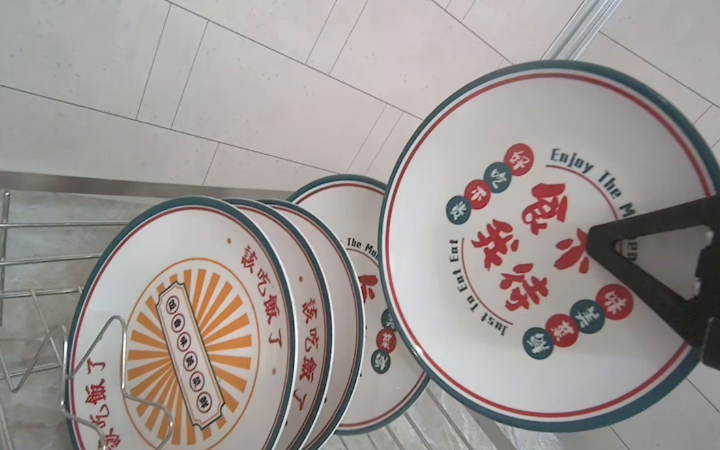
From the camera, how far is point (611,219)? Use a full sentence.

The distance between the lens and point (611,219) is 24.3 cm.

From the camera, how far is point (655,271)? Use a full sentence.

The distance between the lens and point (655,271) is 22.5 cm.

From the camera, how far is point (619,178)? Use a full sentence.

The distance between the lens and point (619,178) is 24.0 cm.

From the camera, how far is point (120,445)? Use a full sentence.

The distance between the lens and point (120,445) is 26.4 cm.

From the camera, how far is point (648,40)? Use a full sentence.

The distance between the lens and point (648,40) is 65.6 cm.

From the camera, how far is point (337,416)? Use a full sentence.

The distance between the lens and point (337,416) is 26.3 cm.

